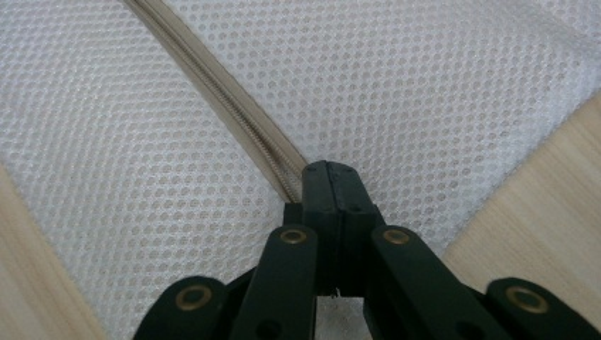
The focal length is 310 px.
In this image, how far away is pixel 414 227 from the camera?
0.10 m

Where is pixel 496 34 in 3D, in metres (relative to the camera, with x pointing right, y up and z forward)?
(0.079, 0.055, 0.122)

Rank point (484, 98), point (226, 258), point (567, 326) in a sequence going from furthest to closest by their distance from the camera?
point (484, 98), point (226, 258), point (567, 326)

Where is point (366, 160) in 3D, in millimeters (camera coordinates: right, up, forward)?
(25, 4, 115)

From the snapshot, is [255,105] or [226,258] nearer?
[226,258]

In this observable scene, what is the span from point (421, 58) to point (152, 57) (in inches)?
4.20

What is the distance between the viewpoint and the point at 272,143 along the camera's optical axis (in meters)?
0.10

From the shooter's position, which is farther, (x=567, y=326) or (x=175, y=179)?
(x=175, y=179)

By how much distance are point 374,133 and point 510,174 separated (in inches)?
2.05

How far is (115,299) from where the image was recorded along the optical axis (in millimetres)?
106

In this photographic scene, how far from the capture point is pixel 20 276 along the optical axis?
0.11m

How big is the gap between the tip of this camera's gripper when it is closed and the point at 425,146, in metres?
0.04

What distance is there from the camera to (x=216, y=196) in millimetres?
111

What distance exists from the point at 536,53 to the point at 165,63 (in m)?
0.15

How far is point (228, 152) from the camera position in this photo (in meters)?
0.11

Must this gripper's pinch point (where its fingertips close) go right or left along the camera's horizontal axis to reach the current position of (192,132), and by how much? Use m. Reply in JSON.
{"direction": "left", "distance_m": 0.049}

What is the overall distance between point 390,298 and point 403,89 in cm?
8.4

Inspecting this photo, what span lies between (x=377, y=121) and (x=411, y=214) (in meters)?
0.04

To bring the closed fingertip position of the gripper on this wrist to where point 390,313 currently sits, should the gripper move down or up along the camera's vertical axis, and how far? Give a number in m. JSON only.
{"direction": "down", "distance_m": 0.021}

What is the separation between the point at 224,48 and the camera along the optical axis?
121 millimetres

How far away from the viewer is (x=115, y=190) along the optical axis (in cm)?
11.2

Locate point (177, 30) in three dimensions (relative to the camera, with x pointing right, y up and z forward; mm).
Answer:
(-48, 56, 122)

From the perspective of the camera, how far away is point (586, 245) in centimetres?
10.9

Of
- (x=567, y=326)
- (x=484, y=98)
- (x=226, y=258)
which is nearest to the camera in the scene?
(x=567, y=326)

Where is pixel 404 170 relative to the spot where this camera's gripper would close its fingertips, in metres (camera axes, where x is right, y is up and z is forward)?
(0.030, 0.008, 0.001)

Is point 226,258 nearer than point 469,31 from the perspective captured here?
Yes

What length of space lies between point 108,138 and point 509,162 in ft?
0.49
